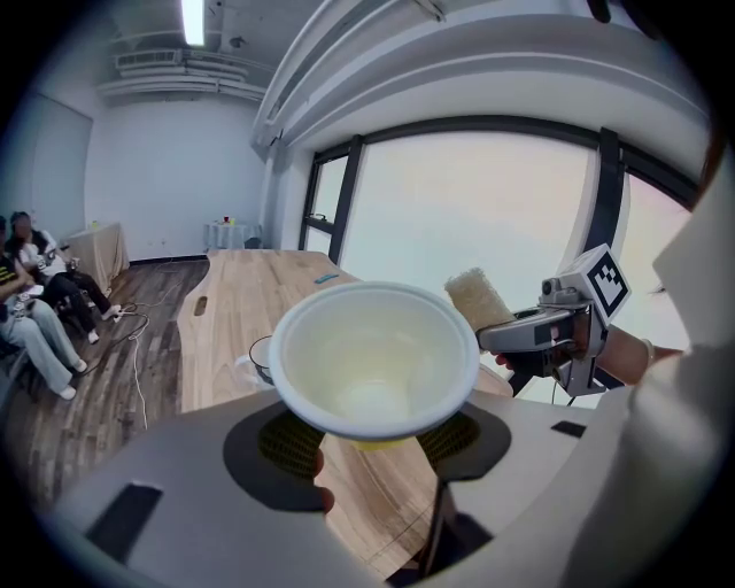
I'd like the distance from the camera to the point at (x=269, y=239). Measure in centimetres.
About 244.1 centimetres from the camera.

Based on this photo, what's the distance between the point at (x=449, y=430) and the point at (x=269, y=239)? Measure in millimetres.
It comes to 2994 millimetres.

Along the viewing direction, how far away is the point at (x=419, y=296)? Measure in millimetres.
Roughly 94 millimetres from the viewpoint.

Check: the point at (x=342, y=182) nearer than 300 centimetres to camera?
Yep.

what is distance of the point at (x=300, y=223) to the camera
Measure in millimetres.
It's about 2139 millimetres away.

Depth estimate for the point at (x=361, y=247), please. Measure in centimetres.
It's 146.2 centimetres away.

